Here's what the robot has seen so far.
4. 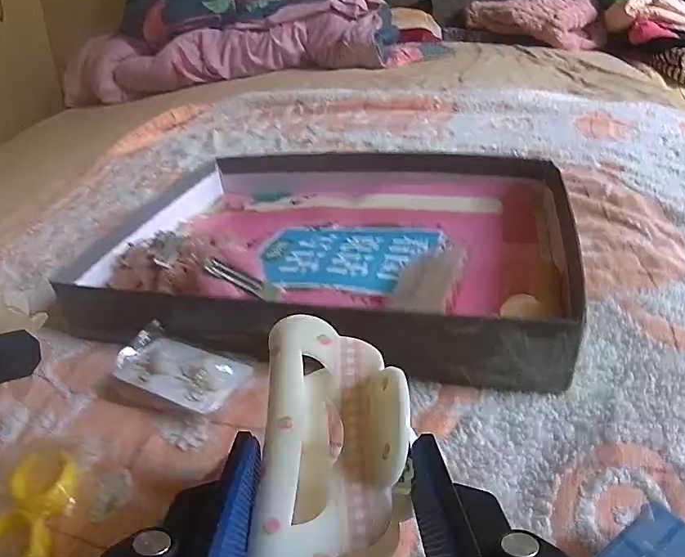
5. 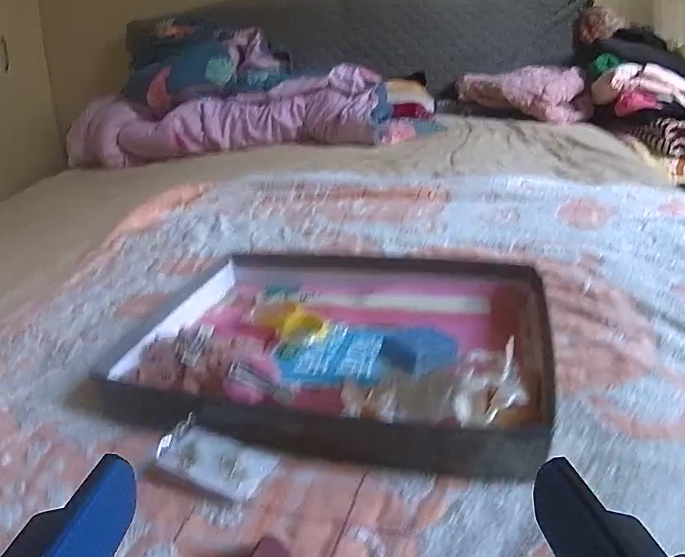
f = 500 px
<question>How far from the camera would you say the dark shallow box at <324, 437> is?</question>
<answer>Maybe 10.6 in.</answer>
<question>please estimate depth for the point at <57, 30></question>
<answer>About 93.6 in.</answer>
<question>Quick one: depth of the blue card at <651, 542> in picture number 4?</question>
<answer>Depth: 4.8 in.</answer>
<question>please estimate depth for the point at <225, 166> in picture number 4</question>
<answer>Looks like 18.0 in.</answer>
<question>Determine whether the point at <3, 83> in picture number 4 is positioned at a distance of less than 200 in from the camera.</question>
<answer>yes</answer>
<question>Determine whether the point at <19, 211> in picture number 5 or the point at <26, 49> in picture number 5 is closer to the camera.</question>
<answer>The closer one is the point at <19, 211> in picture number 5.</answer>
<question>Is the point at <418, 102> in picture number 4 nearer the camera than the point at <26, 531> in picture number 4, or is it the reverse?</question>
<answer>The point at <26, 531> in picture number 4 is in front.</answer>
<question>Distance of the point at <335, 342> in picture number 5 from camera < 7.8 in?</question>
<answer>no</answer>
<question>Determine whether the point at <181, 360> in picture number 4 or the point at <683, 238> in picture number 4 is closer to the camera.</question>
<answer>the point at <181, 360> in picture number 4</answer>
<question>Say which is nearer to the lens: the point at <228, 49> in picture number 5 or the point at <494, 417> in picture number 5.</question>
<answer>Should be the point at <494, 417> in picture number 5.</answer>
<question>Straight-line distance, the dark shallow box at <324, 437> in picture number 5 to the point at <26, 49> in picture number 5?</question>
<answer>They're about 121.8 in apart.</answer>
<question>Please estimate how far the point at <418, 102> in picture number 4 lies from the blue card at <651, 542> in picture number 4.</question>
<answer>Roughly 26.2 in.</answer>
